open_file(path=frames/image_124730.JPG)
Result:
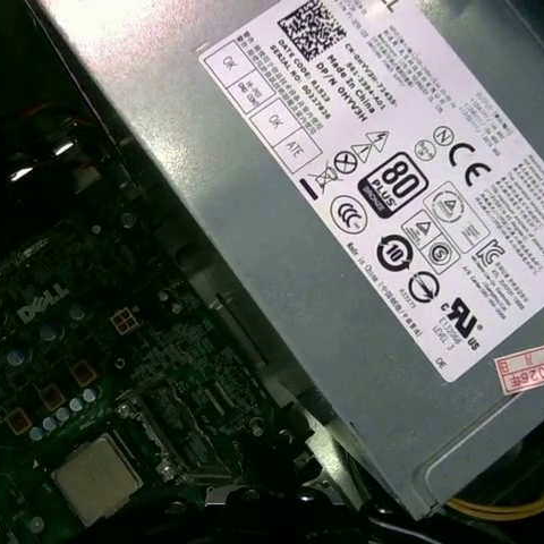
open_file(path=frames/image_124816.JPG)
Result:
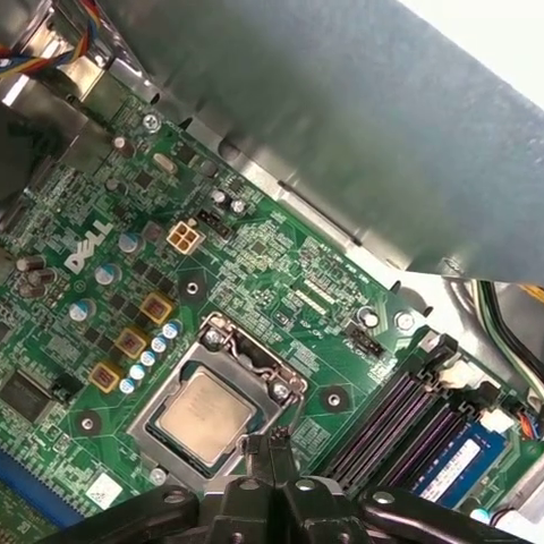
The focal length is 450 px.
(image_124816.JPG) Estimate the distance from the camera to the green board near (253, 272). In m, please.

0.188 m.

